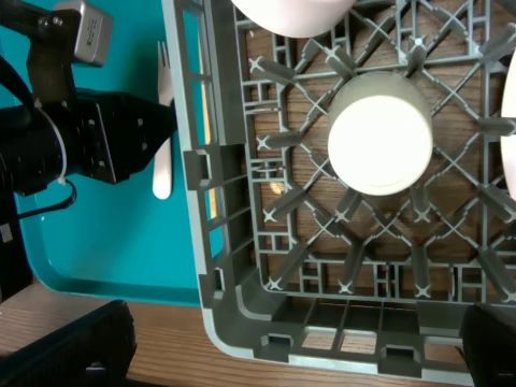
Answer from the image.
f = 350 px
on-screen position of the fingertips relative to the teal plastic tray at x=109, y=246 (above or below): below
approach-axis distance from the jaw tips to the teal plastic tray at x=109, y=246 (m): 0.29
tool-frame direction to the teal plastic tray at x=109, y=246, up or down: down
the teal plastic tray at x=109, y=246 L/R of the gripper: left
